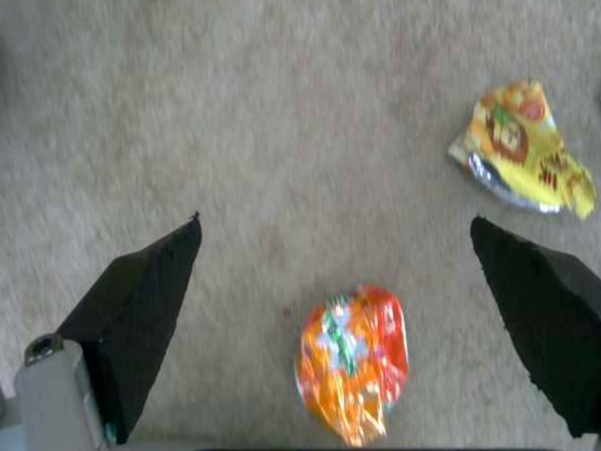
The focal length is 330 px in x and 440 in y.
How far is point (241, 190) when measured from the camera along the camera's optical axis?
12.58 inches

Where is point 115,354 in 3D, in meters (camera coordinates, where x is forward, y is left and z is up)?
(0.074, 0.041, -0.021)

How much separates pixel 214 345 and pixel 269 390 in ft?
0.202

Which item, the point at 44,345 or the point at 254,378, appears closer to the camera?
the point at 44,345

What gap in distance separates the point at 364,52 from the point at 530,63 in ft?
0.466

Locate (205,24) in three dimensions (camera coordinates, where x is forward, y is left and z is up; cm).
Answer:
(32.5, 9.1, 14.5)

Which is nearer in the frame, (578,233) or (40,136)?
(578,233)

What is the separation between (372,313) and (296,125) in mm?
145

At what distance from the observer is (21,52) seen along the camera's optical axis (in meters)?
0.353

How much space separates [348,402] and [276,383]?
0.078 meters

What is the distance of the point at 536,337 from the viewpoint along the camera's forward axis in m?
0.088

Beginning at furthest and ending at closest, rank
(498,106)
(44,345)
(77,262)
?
1. (77,262)
2. (498,106)
3. (44,345)

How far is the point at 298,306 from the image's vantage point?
1.016 feet

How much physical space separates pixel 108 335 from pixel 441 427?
0.303 metres

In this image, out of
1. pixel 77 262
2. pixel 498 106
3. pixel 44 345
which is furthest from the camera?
pixel 77 262

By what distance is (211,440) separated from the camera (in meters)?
0.322

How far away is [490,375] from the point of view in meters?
0.287

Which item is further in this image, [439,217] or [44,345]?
[439,217]

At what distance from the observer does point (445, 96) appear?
0.953 feet

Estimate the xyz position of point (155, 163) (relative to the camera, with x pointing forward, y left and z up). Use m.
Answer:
(0.333, 0.142, 0.046)

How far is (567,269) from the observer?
0.083 meters

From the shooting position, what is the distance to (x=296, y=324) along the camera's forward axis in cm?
31.0

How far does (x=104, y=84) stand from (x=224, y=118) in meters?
0.130
